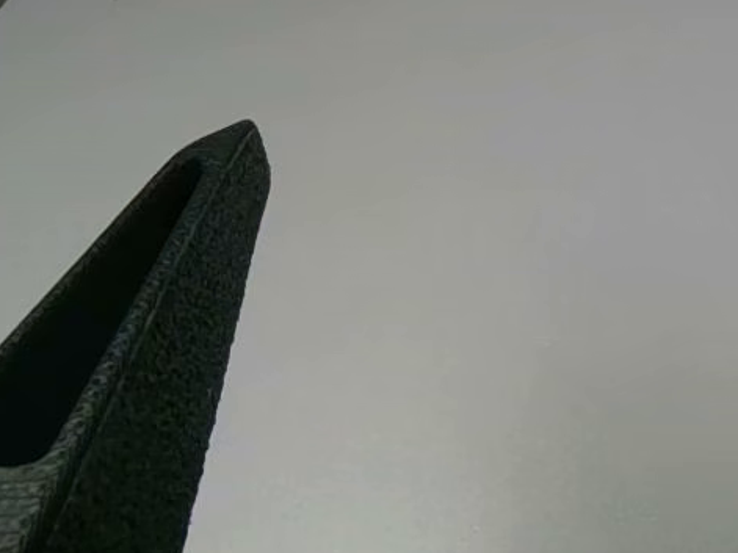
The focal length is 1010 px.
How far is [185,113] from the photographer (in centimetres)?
38.2

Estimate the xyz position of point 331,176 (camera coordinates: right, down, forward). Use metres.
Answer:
(-0.011, -0.033, 0.337)

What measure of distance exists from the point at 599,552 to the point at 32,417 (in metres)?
0.16

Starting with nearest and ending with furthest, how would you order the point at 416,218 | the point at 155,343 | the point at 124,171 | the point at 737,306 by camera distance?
the point at 155,343 < the point at 737,306 < the point at 416,218 < the point at 124,171

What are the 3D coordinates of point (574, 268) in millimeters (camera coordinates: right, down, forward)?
(58, -2, 281)

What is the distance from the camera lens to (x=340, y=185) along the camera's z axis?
1.092ft

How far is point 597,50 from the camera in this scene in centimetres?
34.5

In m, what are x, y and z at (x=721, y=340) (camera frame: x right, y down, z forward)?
(0.090, 0.017, 0.250)

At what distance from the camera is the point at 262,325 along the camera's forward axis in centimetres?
30.1

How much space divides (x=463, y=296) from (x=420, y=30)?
137 mm

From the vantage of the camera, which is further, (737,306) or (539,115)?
(539,115)

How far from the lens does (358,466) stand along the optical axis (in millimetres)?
260

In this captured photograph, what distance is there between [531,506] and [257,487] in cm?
6.9

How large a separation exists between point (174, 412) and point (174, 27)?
1.143 ft

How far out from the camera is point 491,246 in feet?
0.97

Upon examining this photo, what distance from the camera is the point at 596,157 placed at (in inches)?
12.12

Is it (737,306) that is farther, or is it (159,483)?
(737,306)

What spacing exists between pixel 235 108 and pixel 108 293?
28.3cm

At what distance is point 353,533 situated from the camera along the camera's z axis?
24.8cm

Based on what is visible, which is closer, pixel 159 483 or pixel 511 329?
pixel 159 483

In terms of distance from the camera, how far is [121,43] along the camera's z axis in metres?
0.43

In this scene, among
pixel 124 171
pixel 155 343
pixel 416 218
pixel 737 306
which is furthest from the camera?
pixel 124 171
